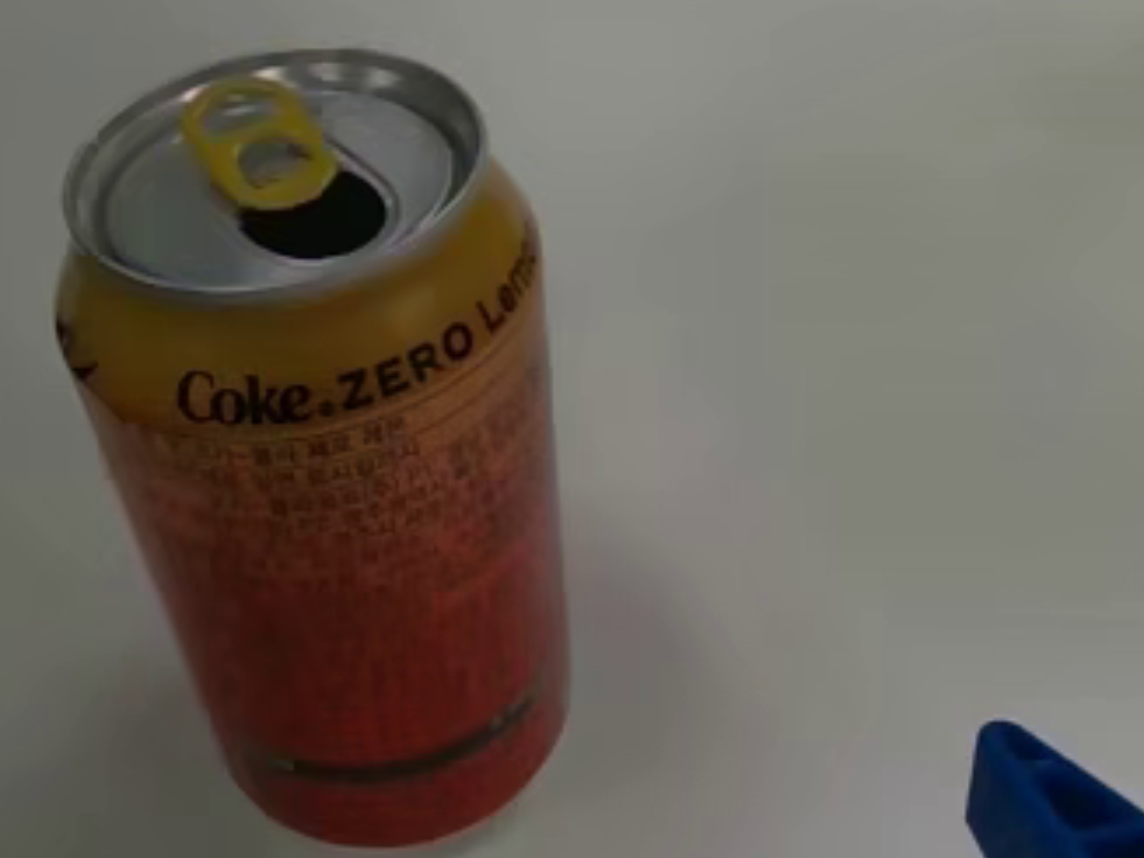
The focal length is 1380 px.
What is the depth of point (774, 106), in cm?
40.5
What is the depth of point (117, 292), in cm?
16.7
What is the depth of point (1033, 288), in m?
0.337
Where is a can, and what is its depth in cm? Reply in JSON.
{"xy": [313, 355], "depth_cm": 16.2}
